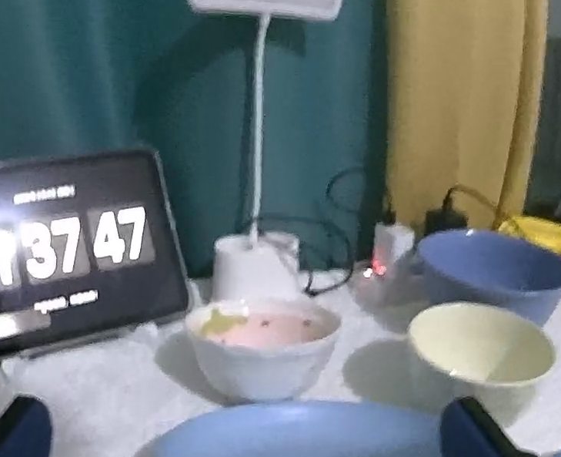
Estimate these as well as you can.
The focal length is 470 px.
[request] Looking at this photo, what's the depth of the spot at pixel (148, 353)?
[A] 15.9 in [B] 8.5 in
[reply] A
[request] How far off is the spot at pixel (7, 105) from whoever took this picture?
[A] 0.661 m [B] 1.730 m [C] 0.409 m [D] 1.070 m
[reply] C
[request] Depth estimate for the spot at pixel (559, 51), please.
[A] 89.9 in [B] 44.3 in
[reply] B
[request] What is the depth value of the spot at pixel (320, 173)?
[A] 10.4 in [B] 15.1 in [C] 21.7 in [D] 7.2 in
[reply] C
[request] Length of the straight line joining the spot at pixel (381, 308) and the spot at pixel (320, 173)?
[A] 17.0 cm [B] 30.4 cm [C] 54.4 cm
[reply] A
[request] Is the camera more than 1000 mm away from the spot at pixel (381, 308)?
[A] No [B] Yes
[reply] A
